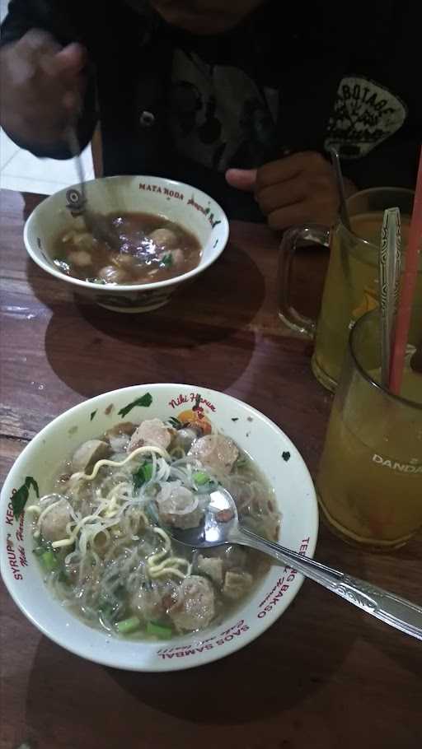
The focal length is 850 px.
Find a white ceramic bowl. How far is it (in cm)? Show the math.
Location: (128, 201)
Edges: (24, 237), (227, 227)
Apparent size = √((227 - 24)² + (237 - 227)²) = 203 px
Actual size ≈ 17.8 cm
Depth = focal length × actual size / apparent size = 850 × 17.8 / 203 = 74.5 cm
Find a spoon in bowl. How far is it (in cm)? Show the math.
Location: (87, 212)
Edges: (66, 130), (115, 250)
Apparent size = √((115 - 66)² + (250 - 130)²) = 130 px
Actual size ≈ 11.6 cm
Depth = focal length × actual size / apparent size = 850 × 11.6 / 130 = 75.8 cm
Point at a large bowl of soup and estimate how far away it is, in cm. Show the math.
Location: (128, 239)
Edges: (25, 244), (227, 235)
Apparent size = √((227 - 25)² + (244 - 235)²) = 202 px
Actual size ≈ 17.6 cm
Depth = focal length × actual size / apparent size = 850 × 17.6 / 202 = 74.1 cm
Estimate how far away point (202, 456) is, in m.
0.56
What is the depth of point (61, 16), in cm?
87.4
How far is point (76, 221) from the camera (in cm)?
75.5
